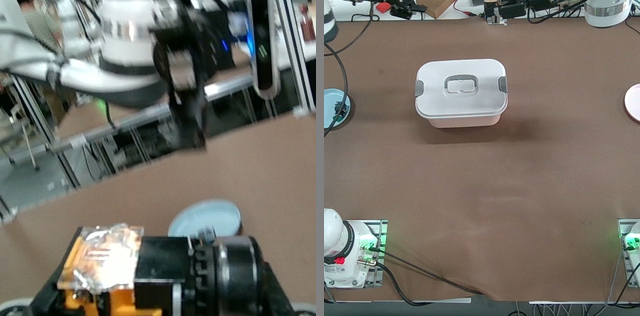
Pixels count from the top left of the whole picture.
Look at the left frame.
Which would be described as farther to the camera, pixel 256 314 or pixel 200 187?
pixel 200 187

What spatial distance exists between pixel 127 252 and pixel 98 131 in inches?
77.10

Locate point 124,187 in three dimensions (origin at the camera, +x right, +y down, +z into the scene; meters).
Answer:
(-0.111, 0.096, 1.327)

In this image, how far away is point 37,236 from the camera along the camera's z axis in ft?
4.07

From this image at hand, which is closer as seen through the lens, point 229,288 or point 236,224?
point 229,288

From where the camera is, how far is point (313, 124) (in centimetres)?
122.5

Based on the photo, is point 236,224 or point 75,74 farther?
point 236,224

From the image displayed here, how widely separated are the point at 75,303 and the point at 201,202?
96.2 centimetres

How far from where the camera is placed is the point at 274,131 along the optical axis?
1.28 meters

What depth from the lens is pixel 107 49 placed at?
434mm

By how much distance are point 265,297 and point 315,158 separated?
1.01m

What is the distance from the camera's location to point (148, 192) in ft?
4.04

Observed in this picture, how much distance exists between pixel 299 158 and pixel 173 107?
2.518 ft

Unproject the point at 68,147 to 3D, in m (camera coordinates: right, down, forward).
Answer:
(-0.463, -0.054, 2.064)

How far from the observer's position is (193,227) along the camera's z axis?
958 millimetres

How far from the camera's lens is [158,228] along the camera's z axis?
1037 millimetres

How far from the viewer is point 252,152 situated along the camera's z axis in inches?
47.80
